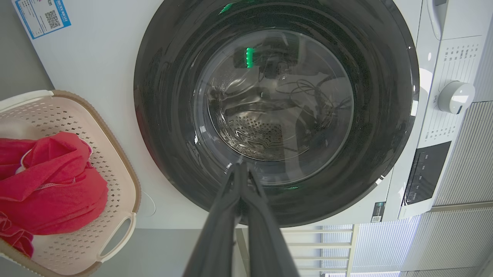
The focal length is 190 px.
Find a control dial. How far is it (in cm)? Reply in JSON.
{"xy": [456, 95], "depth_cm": 28.1}
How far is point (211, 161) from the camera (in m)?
0.390
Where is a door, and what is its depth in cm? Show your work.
Pixel: (161, 115)
Endpoints: (136, 113), (411, 113)
Span in the image = 411 - 136 = 275 px
True span: about 45.6 cm
Distance = focal length * true span / span in the image = 190 * 45.6 / 275 = 31.5 cm
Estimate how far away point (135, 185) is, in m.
0.423
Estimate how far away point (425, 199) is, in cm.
38.9
